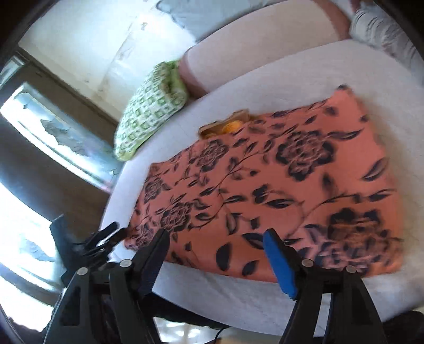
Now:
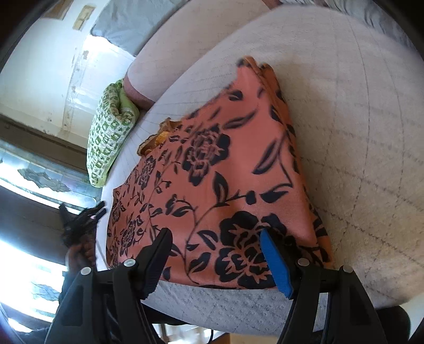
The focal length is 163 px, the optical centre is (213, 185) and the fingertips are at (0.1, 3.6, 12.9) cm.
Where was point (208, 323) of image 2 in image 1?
[266, 325]
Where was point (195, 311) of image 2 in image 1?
[254, 312]
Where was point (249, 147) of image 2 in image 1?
[356, 158]
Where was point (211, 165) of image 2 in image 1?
[316, 165]
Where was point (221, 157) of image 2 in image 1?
[327, 160]
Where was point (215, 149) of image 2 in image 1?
[320, 152]
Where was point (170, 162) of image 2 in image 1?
[254, 152]
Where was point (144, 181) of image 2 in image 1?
[208, 163]
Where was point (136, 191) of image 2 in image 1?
[193, 172]
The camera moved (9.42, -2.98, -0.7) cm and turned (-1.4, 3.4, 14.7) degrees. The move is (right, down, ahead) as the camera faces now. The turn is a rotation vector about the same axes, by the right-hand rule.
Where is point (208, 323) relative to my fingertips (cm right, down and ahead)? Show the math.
Match in image 1: (266, 325)
Lens distortion: too large to triangulate
Depth by eye ≈ 13.9 cm
Right of the camera ≈ -0.6 cm
Down from the camera ≈ 16.1 cm
From the fingertips = (right, down, depth) − fingertips = (-0.6, 16.1, 13.9) − (0.1, 3.6, 12.9) = (-0.7, 12.5, 1.0) cm
Between the fingers? no
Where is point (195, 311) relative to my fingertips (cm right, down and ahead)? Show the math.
Match in image 1: (254, 312)
Lens distortion: too large to triangulate
Depth by eye ≈ 15.7 cm
Right of the camera ≈ -2.2 cm
Down from the camera ≈ 15.7 cm
From the fingertips = (right, down, depth) − fingertips = (-2.2, 15.7, 15.7) − (0.1, 3.6, 12.9) = (-2.3, 12.1, 2.8) cm
Between the fingers? no
